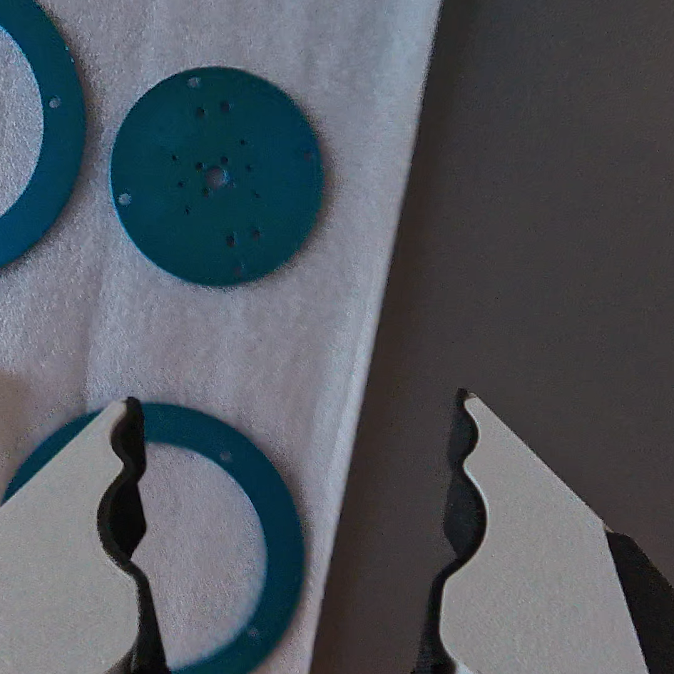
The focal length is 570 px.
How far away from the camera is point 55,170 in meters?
0.227

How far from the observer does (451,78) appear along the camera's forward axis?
0.250 m

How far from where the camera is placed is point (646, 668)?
0.065m

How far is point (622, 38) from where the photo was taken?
0.257m

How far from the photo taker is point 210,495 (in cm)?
21.5

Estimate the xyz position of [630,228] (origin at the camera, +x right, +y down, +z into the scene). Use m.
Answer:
(0.113, -0.038, 0.247)

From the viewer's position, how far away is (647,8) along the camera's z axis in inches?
10.22

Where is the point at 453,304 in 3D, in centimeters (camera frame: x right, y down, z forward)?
(4.4, -0.9, 23.7)

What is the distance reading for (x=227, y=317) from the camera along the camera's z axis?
8.89 inches

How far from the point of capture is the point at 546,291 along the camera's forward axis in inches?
9.48

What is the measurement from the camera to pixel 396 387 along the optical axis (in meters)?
0.231
